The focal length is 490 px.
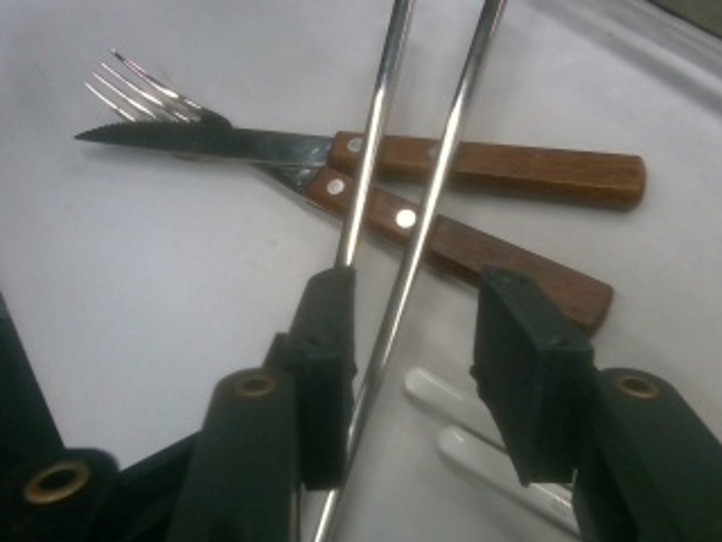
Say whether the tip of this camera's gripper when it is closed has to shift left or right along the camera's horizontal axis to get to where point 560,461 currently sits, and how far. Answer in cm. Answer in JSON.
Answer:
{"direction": "right", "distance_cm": 1.9}

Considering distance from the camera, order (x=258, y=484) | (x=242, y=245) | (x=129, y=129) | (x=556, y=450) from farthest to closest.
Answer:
(x=129, y=129) > (x=242, y=245) > (x=556, y=450) > (x=258, y=484)

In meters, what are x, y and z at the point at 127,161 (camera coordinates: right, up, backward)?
(-0.093, 0.044, -0.197)

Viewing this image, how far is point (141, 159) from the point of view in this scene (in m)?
0.20

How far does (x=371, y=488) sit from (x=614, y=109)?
0.469 ft

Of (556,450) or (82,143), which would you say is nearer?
(556,450)

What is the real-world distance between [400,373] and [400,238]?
0.04 metres

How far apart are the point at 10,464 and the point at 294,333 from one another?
0.21 metres

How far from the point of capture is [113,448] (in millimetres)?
147

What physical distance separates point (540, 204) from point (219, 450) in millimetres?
128

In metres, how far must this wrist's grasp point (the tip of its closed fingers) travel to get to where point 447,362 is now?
0.04

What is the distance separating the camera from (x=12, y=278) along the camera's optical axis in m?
0.18

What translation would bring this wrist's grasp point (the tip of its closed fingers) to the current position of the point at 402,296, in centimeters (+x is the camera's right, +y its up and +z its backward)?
(0.1, -0.1, -3.4)

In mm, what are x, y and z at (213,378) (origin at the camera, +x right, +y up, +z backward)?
(-45, -33, -150)

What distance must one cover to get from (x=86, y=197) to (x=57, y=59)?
0.09m

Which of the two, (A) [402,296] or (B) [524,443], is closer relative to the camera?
(B) [524,443]

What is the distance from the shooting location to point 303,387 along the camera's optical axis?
0.07 metres

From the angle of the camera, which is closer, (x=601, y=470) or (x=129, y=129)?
(x=601, y=470)

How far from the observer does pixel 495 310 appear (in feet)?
0.29

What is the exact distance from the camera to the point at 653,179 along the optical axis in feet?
0.49

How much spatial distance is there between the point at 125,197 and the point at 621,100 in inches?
7.20

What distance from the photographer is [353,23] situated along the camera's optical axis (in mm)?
206

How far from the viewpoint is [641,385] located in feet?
0.22

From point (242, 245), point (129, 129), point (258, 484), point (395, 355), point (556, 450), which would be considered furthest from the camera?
point (129, 129)

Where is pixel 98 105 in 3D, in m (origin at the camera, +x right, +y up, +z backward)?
(-0.114, 0.072, -0.215)

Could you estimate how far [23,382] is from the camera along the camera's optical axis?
0.792 ft

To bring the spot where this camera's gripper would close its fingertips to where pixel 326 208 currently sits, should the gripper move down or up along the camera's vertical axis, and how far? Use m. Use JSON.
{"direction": "up", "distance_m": 0.027}
